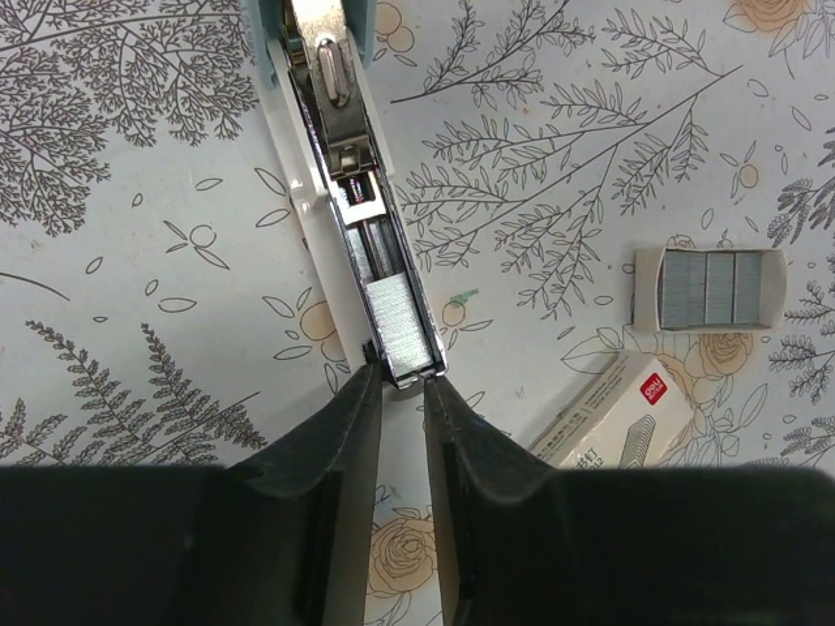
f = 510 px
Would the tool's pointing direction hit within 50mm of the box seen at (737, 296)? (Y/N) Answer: N
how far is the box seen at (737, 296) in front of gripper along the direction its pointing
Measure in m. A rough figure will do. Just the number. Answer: 0.05
